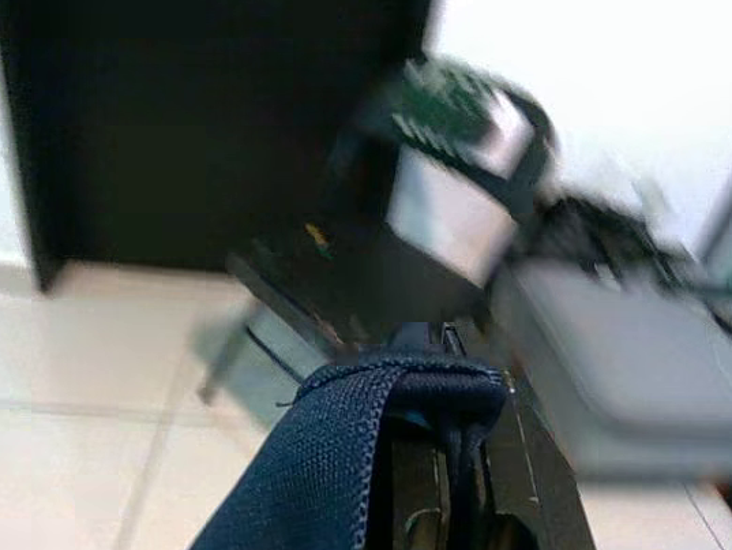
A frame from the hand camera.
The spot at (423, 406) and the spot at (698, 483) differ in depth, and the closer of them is the spot at (423, 406).
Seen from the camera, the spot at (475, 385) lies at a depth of 7.3 cm.
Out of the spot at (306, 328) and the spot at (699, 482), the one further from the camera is the spot at (699, 482).
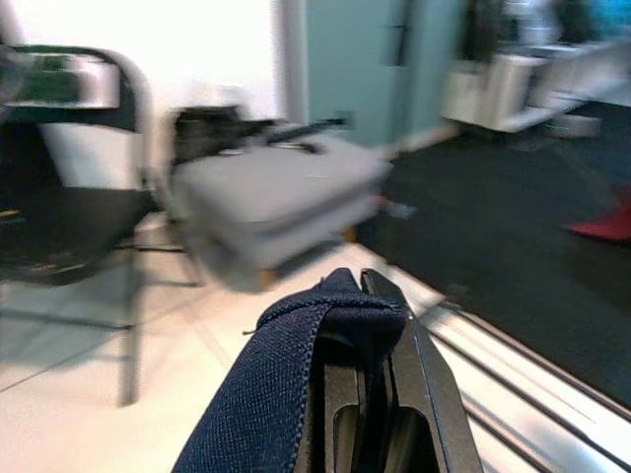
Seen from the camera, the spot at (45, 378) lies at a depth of 91.8 cm.
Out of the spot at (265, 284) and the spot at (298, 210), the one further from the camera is the spot at (265, 284).
